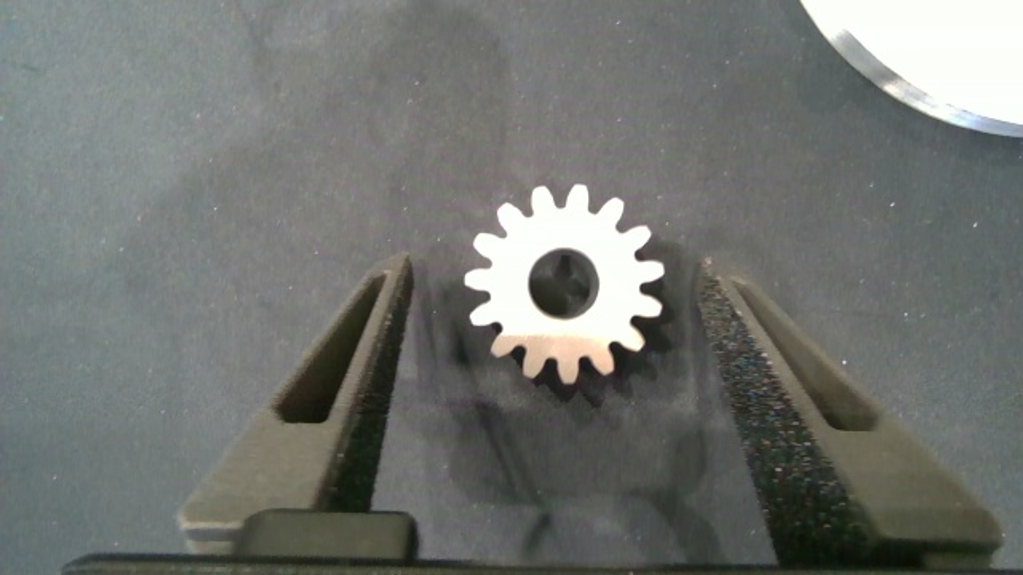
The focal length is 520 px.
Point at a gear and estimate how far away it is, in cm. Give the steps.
Location: (563, 230)
Endpoints: (467, 284), (640, 284)
Size in the image = 640 − 467 = 173 px
Real size ≈ 3.7 cm
Depth = focal length × real size ÷ size in the image = 520 × 3.7 ÷ 173 = 11.1 cm
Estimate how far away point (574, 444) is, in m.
0.137
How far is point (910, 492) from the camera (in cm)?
6.8
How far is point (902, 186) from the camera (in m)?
0.134
